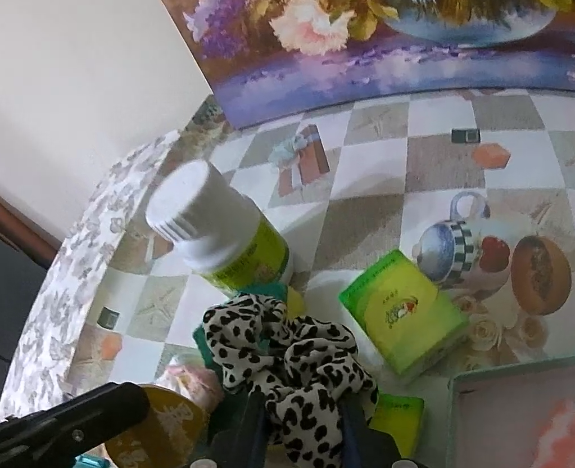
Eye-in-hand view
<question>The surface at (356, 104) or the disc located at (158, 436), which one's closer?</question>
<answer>disc located at (158, 436)</answer>
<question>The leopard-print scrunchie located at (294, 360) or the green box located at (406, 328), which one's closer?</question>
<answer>leopard-print scrunchie</answer>
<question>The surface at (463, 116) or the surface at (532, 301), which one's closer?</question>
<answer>surface at (532, 301)</answer>
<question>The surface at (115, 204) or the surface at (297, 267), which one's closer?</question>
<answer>surface at (297, 267)</answer>
